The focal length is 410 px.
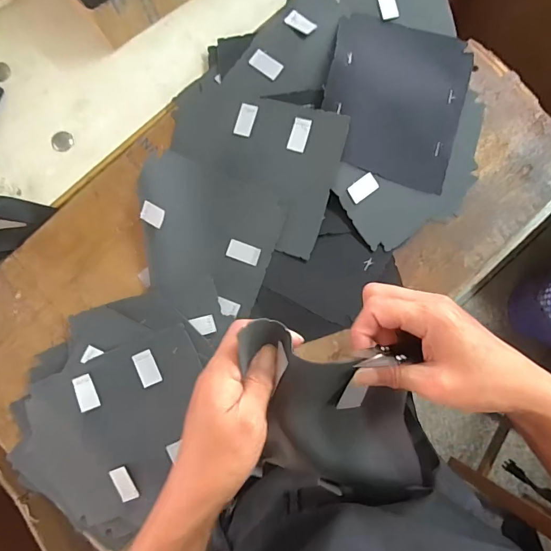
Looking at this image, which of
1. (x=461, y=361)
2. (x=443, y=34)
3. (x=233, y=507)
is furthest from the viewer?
(x=443, y=34)

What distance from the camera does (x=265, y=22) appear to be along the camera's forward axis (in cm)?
52.2

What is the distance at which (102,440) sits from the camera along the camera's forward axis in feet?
1.440

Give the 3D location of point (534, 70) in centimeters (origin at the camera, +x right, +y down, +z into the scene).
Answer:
(67.0, -52.6, 104.8)

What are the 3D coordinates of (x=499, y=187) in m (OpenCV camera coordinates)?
(0.275, -0.107, 0.494)

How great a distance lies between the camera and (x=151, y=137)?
0.507 m

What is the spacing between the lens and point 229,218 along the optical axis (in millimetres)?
480

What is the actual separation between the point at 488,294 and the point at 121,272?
1161mm

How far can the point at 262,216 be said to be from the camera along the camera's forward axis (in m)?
0.480

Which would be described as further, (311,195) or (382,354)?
(311,195)

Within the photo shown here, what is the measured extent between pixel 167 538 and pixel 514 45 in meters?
1.295

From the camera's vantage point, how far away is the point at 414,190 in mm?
485

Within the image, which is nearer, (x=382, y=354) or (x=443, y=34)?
(x=382, y=354)

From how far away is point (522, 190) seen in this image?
49.5cm

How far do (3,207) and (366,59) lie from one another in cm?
46.0

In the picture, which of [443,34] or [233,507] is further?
[443,34]

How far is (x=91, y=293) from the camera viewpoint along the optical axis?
48.3 cm

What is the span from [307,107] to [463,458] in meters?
1.155

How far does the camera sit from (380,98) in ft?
1.624

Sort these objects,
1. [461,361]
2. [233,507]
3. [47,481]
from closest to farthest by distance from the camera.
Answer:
[461,361] → [233,507] → [47,481]

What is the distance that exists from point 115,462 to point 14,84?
1.519 feet

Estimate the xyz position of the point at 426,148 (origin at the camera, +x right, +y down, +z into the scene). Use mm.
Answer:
(184, -153, 495)

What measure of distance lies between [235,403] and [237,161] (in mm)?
330
